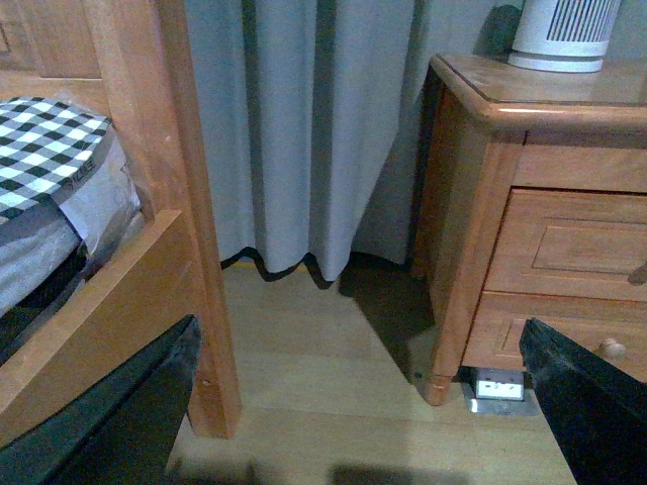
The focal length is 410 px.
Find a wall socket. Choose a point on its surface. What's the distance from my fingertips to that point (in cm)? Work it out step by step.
Where the fingertips would meet: pixel (358, 333), depth ~ 10.2 cm
Wall socket: pixel (492, 383), depth ~ 68.0 cm
Ahead = object depth - fingertip depth = 68.0 - 10.2 = 57.8 cm
Right of the fingertips ~ 27.9 cm
Down from the fingertips ~ 20.8 cm
Total distance = sqrt(ahead**2 + right**2 + down**2) = sqrt(57.8**2 + 27.9**2 + 20.8**2) = 67.5 cm
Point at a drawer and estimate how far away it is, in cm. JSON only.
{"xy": [567, 243], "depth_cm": 47.7}
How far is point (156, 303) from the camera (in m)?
0.365
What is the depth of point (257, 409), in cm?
66.7
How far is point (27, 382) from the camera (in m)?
0.225
